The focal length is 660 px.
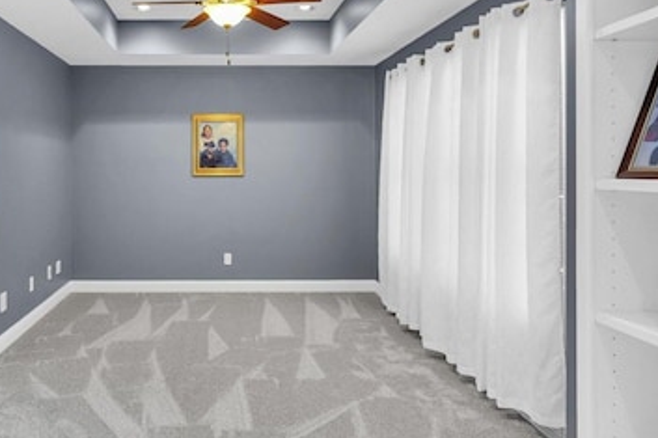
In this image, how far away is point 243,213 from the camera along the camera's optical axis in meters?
6.60

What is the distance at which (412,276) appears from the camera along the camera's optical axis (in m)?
5.17

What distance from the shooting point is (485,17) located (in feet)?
12.5

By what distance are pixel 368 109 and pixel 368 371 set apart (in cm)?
316

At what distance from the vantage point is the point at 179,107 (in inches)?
252

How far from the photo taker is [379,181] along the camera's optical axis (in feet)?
21.3

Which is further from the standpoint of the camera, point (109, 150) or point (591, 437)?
point (109, 150)

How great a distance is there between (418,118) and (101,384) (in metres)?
2.90

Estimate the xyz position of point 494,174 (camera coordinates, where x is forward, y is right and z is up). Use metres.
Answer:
(3.80, 0.89, 0.26)

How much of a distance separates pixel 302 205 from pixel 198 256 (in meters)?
1.17

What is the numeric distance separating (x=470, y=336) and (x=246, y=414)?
1453 mm

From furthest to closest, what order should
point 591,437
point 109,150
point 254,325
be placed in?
point 109,150 > point 254,325 > point 591,437

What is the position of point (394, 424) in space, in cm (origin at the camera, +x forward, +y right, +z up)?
(346, 31, -101)

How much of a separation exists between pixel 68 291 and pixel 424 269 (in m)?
3.46

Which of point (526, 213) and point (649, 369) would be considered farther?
point (526, 213)

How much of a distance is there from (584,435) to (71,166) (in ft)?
17.7

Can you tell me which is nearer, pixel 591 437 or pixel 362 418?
pixel 591 437

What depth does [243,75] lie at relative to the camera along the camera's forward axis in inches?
254

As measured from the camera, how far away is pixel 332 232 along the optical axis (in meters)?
6.75

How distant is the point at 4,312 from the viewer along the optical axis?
4432 millimetres

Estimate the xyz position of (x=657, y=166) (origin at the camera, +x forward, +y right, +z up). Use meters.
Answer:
(1.89, 0.85, 0.15)

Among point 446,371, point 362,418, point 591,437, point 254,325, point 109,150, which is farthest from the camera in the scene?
point 109,150

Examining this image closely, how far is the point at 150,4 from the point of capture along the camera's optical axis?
3.83 m
